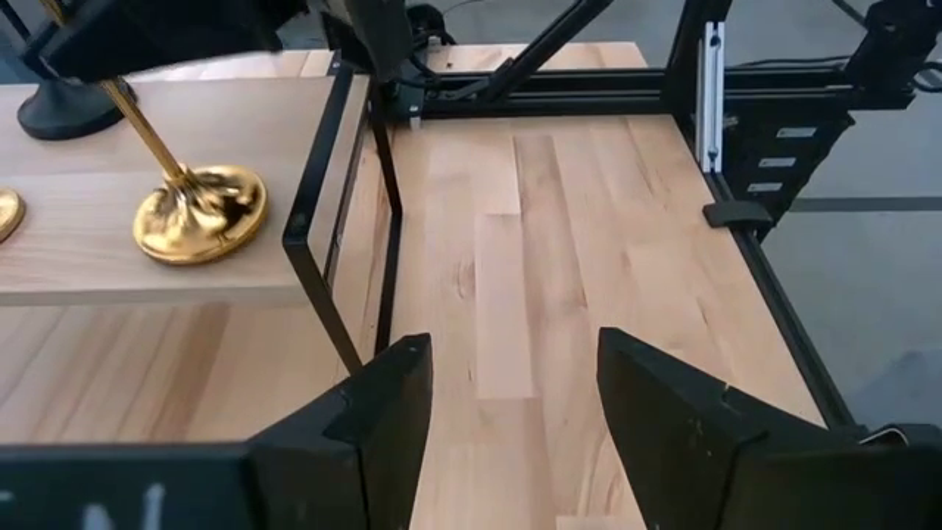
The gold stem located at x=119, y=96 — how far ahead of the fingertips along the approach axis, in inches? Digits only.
5.1
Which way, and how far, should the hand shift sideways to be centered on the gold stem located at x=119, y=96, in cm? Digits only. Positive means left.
+17.1
